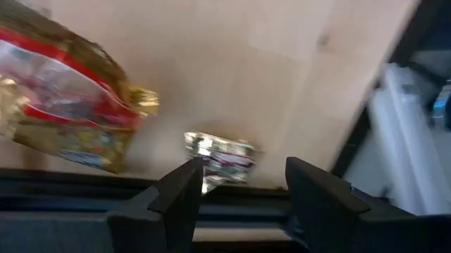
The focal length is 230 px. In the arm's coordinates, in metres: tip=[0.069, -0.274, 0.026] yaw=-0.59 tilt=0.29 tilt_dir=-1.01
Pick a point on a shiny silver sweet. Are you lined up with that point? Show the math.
Shiny silver sweet: at (222, 158)
Where the gripper would land: (227, 132)
Gap right in the image ≈ -0.004 m
Gap up in the image ≈ -0.017 m
Image right, in the arm's axes = (cos(yaw), sin(yaw)) = (cos(-0.59), sin(-0.59)) = (0.831, -0.556)
Image up, in the arm's axes = (-sin(yaw), cos(yaw)) = (0.556, 0.831)
Move = gap right × image right + gap up × image up = -0.004 × (0.831, -0.556) + (-0.017) × (0.556, 0.831) = (-0.013, -0.012) m
Target = tip + move = (0.069, -0.274) + (-0.013, -0.012) = (0.056, -0.286) m
Length of the move = √((-0.013)² + (-0.012)²) = 0.018 m
Lined up (within 0.02 m)? 0.018 < 0.02, so yes
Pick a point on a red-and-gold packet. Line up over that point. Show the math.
Red-and-gold packet: at (67, 105)
Where the gripper would land: (227, 132)
Gap right in the image ≈ -0.078 m
Gap up in the image ≈ 0.030 m
Image right, in the arm's axes = (cos(yaw), sin(yaw)) = (cos(-0.59), sin(-0.59)) = (0.831, -0.556)
Image up, in the arm's axes = (-sin(yaw), cos(yaw)) = (0.556, 0.831)
Move = gap right × image right + gap up × image up = -0.078 × (0.831, -0.556) + 0.030 × (0.556, 0.831) = (-0.048, 0.068) m
Target = tip + move = (0.069, -0.274) + (-0.048, 0.068) = (0.021, -0.206) m
Length of the move = √((-0.048)² + 0.068²) = 0.083 m
Lined up before moving (within 0.02 m)? 0.083 ≥ 0.02, so no
